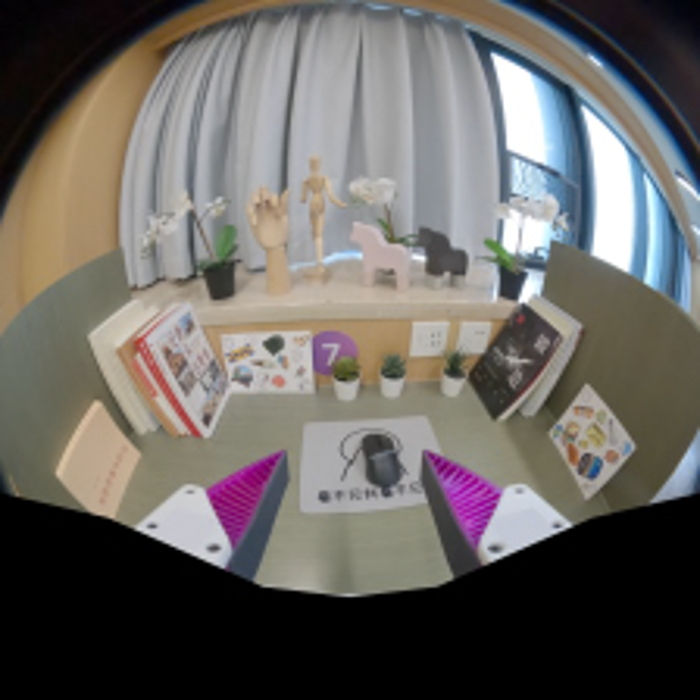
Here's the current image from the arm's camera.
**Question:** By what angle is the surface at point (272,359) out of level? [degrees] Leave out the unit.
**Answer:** 81

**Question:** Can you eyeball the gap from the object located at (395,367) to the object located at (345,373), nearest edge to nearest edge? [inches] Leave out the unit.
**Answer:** 2.0

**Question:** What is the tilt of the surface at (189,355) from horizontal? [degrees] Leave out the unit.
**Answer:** 77

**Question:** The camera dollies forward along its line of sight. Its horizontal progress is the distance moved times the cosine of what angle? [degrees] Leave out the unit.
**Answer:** 31

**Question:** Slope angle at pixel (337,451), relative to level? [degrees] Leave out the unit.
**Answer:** 1

